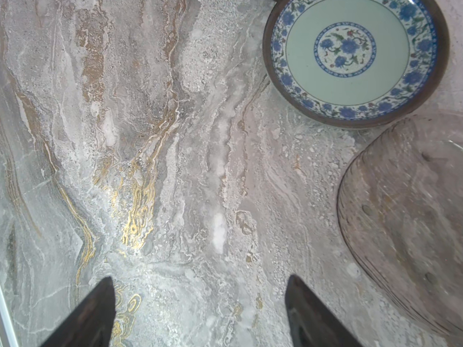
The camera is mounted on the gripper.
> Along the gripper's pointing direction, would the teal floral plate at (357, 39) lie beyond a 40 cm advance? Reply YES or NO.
NO
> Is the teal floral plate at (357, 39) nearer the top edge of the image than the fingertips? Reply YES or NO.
YES.
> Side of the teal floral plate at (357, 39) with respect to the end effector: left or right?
From what I can see, right.
